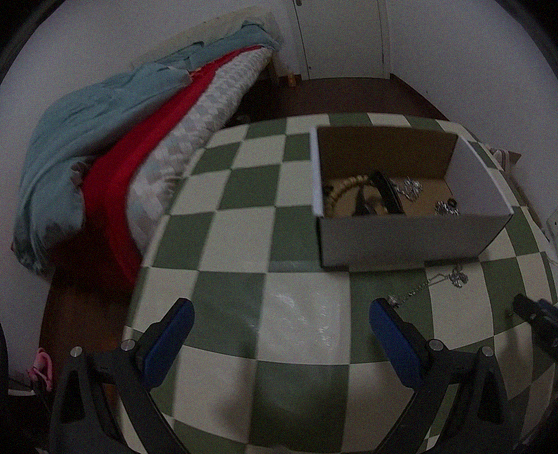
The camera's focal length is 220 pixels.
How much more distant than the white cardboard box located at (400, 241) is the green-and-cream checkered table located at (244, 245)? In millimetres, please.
~76 mm
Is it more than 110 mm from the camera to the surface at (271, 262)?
Yes
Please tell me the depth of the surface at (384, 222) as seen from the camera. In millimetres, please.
~129 mm
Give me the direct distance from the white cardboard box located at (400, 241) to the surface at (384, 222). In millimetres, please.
~31 mm
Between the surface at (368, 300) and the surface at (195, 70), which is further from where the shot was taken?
The surface at (195, 70)
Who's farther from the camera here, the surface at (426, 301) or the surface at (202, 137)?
The surface at (202, 137)
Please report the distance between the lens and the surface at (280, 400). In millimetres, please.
~132 mm
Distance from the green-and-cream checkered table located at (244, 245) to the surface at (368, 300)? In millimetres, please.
~133 mm
